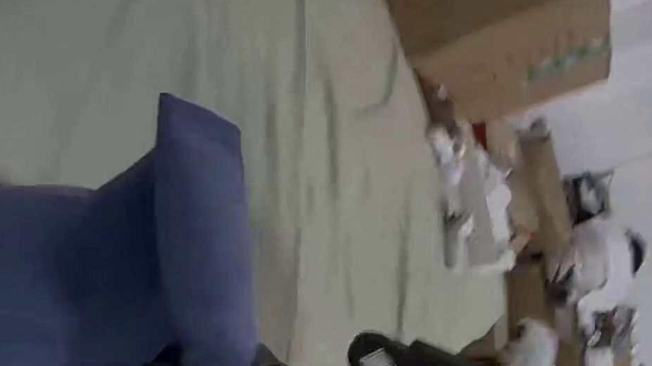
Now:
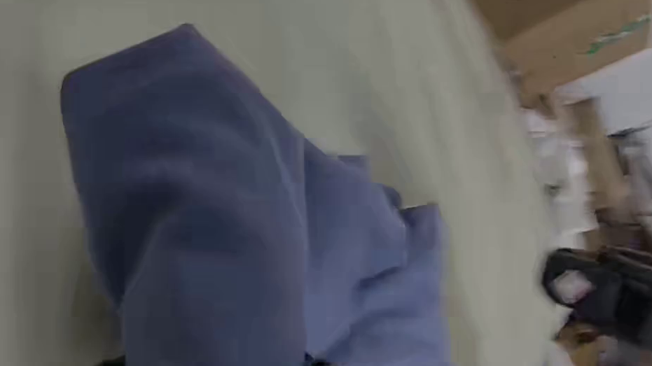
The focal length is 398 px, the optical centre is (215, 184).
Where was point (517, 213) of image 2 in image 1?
[331, 232]
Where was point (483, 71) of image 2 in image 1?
[339, 69]
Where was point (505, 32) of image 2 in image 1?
[423, 47]
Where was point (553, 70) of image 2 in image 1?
[483, 94]
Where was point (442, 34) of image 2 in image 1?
[257, 15]
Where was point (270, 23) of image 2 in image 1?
out of view
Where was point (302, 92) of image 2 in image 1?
out of view
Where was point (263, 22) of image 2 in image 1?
out of view
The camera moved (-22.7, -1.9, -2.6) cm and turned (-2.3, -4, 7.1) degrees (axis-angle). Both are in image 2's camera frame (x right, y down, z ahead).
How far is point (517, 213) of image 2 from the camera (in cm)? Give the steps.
Match in image 1: (331, 232)
Lens distortion: too large to triangulate
Depth by eye ~ 40.1 cm
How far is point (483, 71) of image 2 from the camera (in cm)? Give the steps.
Match in image 1: (339, 69)
Lens distortion: too large to triangulate
Depth by eye ~ 49.1 cm
